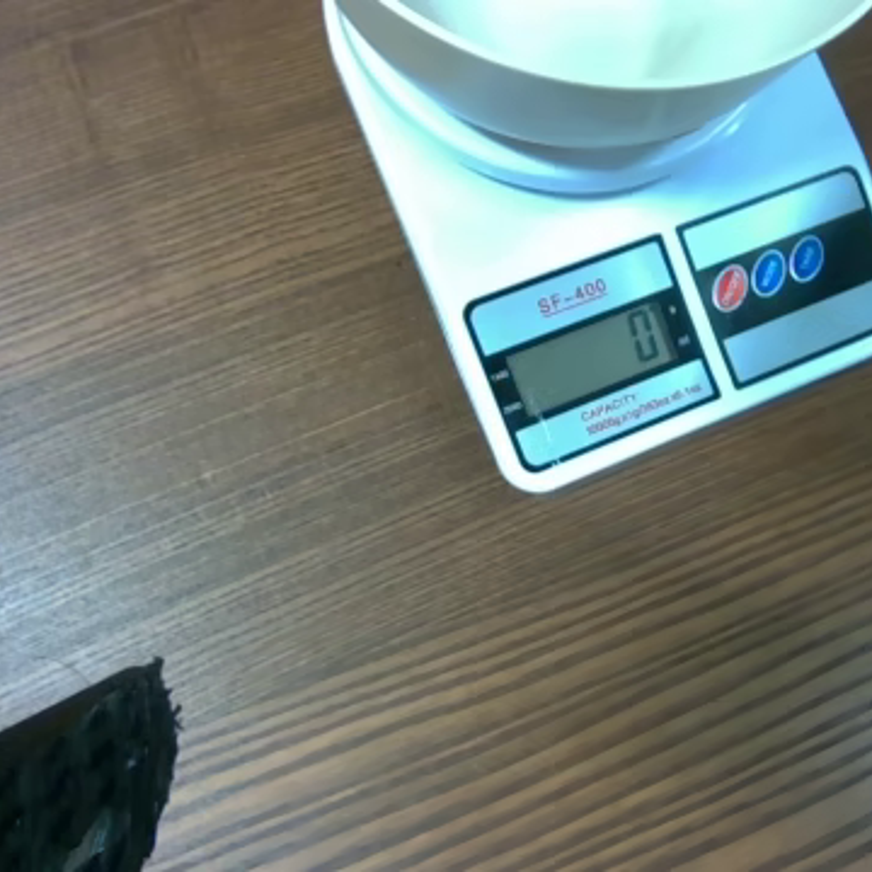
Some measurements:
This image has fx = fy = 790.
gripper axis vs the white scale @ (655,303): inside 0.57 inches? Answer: No
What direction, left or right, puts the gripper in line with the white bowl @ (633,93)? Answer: Right
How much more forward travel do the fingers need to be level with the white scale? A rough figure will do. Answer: Approx. 7 inches
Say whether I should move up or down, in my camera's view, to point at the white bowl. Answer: Up
